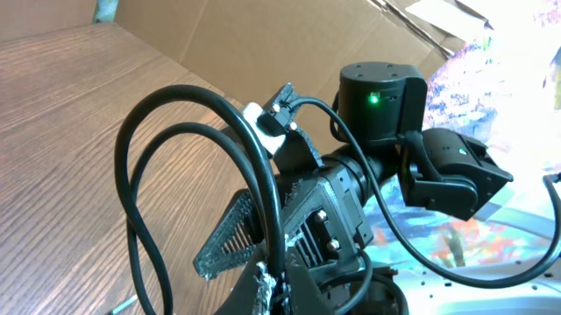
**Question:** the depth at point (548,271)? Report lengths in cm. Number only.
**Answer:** 32.4

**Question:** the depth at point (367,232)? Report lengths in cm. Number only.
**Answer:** 20.5

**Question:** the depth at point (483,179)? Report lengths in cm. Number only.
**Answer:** 24.2

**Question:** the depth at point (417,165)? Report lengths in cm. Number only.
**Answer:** 24.7

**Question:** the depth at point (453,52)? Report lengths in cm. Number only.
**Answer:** 71.4

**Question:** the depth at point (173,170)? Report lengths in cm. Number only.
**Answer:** 54.9

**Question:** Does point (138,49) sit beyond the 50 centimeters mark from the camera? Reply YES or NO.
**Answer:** YES

